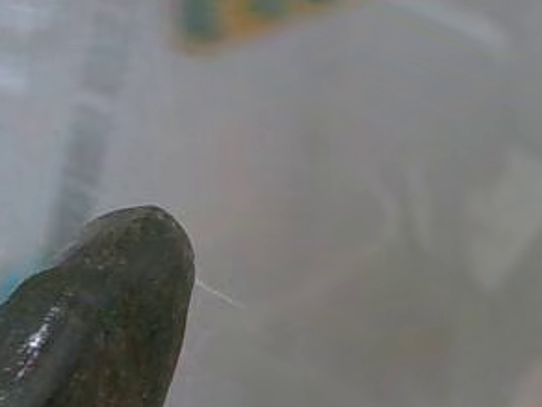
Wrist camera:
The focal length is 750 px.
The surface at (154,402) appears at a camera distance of 9.2cm.
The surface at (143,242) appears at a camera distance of 9.1cm.
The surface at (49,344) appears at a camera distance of 6.8cm.
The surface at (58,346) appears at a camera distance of 6.8cm.
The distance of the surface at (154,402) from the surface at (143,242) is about 1.9cm.
